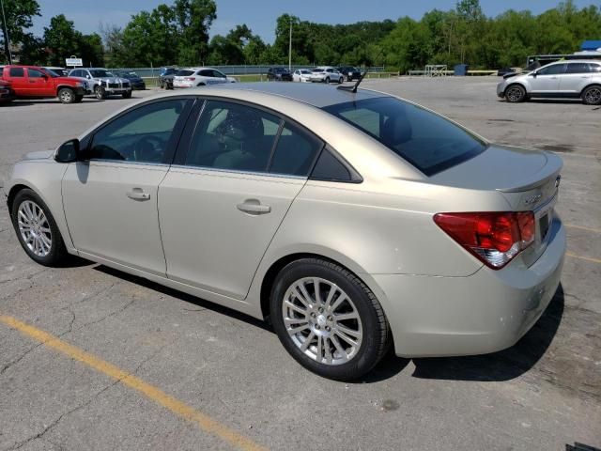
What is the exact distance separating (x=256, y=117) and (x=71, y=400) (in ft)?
6.36

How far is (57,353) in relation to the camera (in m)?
3.30

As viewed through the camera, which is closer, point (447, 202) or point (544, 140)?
point (447, 202)

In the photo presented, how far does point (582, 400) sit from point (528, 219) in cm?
105

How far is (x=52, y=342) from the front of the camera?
3430mm

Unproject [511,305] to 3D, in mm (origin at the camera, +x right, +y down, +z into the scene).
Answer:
(1020, 389, 2510)

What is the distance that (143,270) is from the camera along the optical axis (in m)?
3.78

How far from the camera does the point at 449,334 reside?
259cm

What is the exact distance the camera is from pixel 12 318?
3.76 meters

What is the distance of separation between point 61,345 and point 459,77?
71.0 metres

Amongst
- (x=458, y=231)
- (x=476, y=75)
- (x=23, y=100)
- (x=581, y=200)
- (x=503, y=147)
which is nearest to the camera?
(x=458, y=231)

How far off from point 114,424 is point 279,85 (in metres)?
2.39

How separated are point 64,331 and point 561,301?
11.9ft

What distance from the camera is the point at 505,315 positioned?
2508mm

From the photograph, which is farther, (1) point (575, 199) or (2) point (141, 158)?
(1) point (575, 199)

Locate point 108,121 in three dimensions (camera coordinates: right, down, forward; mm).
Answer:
(-1460, -789, 3943)

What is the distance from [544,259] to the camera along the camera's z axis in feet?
9.21

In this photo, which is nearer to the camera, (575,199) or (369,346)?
(369,346)

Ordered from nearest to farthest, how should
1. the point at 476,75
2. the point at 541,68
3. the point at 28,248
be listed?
the point at 28,248 < the point at 541,68 < the point at 476,75

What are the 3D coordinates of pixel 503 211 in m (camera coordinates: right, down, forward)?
(0.97, -0.06, 2.47)

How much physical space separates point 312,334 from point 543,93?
73.9 feet

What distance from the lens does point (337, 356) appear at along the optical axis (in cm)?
296

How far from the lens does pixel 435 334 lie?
261 cm
